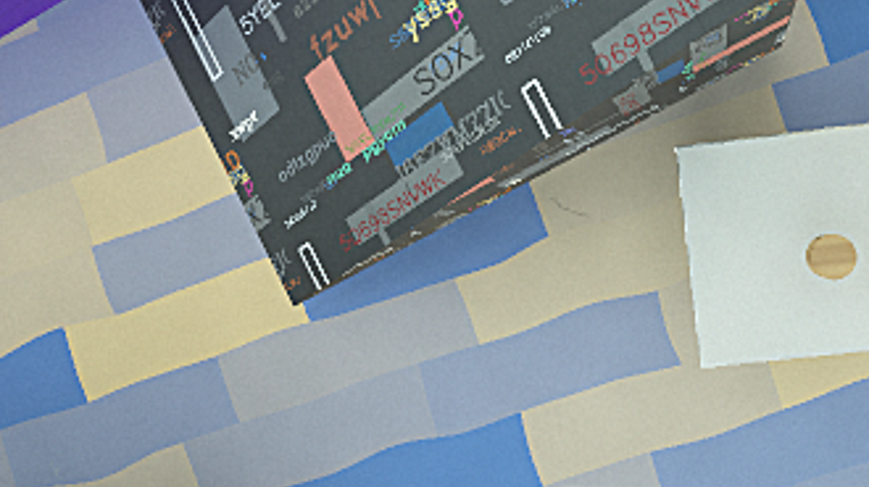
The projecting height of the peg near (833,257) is 1.5cm.
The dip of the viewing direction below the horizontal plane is 78°.
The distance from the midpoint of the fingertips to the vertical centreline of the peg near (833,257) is 4.9cm.
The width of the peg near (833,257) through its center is 0.9cm.
